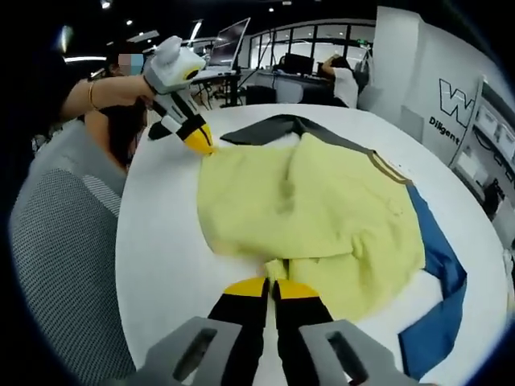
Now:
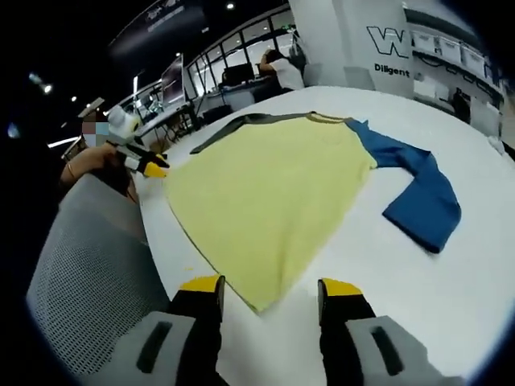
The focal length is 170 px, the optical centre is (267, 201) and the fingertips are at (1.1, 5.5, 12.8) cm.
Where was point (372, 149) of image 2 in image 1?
[428, 245]
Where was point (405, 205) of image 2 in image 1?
[419, 332]
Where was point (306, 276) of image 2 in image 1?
out of view
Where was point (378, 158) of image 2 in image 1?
[427, 259]
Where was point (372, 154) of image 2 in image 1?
[425, 251]
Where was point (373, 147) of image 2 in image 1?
[429, 243]
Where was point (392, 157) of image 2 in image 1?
[438, 265]
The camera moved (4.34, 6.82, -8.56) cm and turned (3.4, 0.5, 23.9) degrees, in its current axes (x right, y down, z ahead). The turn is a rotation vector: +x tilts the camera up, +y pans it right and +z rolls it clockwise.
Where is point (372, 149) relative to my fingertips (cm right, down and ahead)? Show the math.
Match in image 1: (428, 245)
Lens distortion: too large to triangulate
Estimated depth ≈ 24.6 cm
Right of the camera ≈ 18.5 cm
Down from the camera ≈ -9.2 cm
Offset = (right, down, depth) - fingertips = (18.5, -9.2, 24.6) - (1.1, 5.5, 12.8) = (17.4, -14.7, 11.8) cm
If I closed now, would that point be between the fingertips? no
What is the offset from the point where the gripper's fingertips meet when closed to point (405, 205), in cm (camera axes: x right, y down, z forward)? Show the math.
Match in image 1: (419, 332)
Lens distortion: too large to triangulate
Estimated depth ≈ 15.9 cm
Right of the camera ≈ 17.0 cm
Down from the camera ≈ 0.4 cm
Offset = (right, down, depth) - fingertips = (17.0, 0.4, 15.9) - (1.1, 5.5, 12.8) = (15.9, -5.1, 3.1) cm
If I closed now, would that point be between the fingertips? no
